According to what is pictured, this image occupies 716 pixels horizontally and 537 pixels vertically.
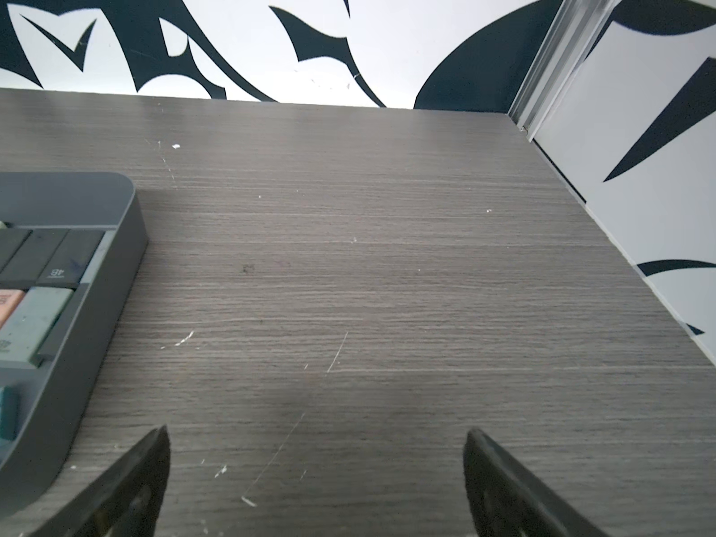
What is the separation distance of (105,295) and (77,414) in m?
0.057

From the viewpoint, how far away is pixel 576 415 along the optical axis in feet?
0.603

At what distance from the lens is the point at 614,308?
0.790 feet

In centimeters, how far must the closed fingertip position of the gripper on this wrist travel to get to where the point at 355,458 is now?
6.7

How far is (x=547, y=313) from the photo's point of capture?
0.749 ft

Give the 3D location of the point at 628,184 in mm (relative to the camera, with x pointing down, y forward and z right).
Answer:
(-85, 362, 288)

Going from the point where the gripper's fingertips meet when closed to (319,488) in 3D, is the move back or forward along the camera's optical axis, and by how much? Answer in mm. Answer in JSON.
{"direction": "forward", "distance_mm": 45}

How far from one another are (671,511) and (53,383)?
0.945 feet

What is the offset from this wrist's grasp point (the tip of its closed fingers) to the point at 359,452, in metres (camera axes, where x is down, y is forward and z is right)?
(0.035, 0.058, 0.010)

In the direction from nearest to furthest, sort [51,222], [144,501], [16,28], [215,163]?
[144,501] → [51,222] → [215,163] → [16,28]

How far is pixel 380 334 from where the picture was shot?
19.5 centimetres

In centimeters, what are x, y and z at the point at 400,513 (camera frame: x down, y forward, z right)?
(10.4, 13.9, 1.8)

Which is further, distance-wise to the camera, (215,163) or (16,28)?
(16,28)

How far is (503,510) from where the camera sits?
0.075m

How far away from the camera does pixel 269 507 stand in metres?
0.131

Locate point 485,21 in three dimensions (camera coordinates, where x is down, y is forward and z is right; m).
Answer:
(-0.286, 0.396, 0.155)

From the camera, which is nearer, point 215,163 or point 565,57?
point 215,163

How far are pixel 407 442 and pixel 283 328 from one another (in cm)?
9.1

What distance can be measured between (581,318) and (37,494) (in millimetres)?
321

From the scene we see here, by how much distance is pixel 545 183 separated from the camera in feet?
1.112

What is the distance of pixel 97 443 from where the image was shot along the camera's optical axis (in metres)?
0.133

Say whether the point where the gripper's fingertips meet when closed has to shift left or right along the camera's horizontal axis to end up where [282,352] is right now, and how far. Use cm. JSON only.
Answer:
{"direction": "left", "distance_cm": 3.6}

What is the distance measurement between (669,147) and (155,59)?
1.917 feet

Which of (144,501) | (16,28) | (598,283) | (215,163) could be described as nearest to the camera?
(144,501)

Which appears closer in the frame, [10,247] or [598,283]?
[10,247]

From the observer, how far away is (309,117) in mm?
378

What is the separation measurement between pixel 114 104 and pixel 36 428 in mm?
389
